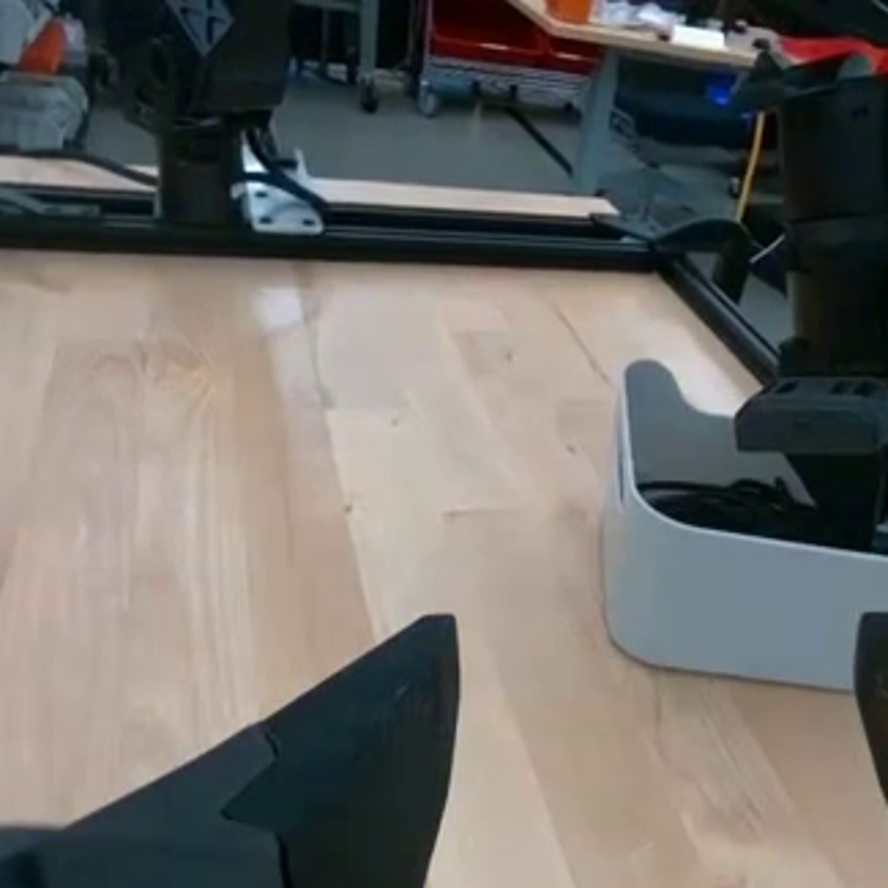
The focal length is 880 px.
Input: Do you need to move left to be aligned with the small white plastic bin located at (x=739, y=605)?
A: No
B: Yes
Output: A
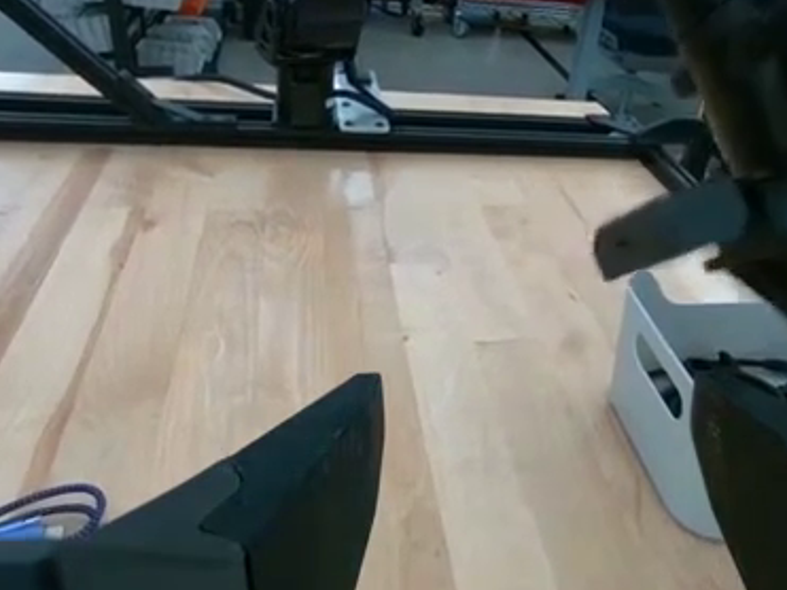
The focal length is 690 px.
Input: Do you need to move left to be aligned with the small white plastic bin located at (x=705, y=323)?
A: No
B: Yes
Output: A
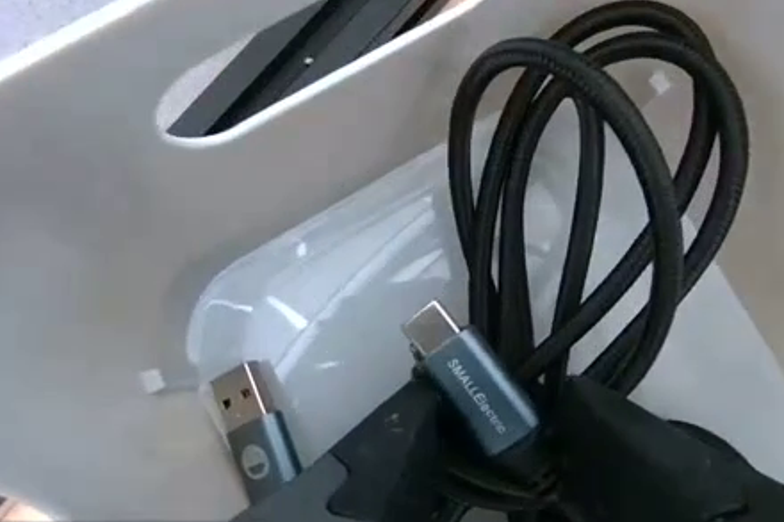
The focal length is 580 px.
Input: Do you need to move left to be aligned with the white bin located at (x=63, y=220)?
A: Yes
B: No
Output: A
